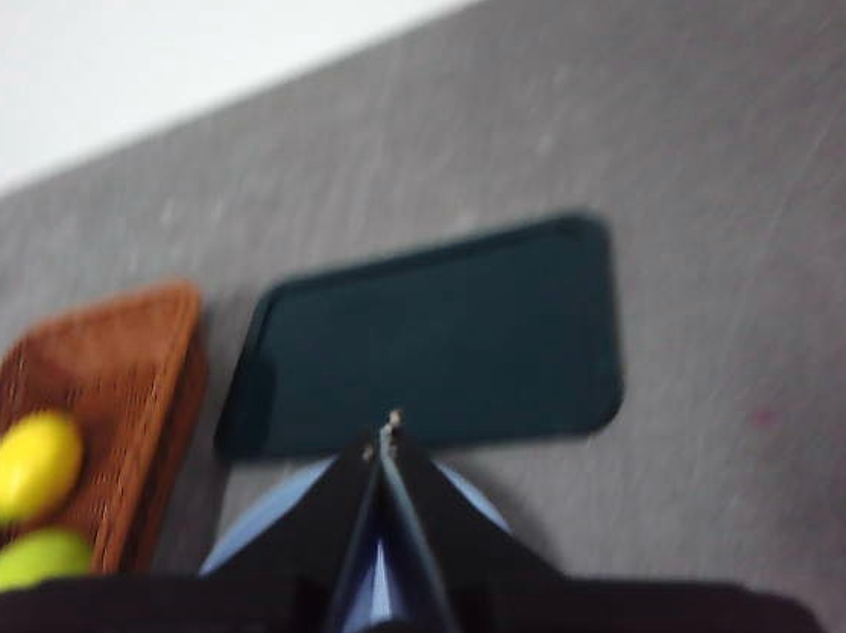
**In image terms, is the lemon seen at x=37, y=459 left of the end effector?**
Yes

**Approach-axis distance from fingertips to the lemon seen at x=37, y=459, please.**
29.9 cm forward.

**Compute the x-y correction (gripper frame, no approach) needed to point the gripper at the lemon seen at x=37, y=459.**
23.6 cm left, 19.3 cm down.

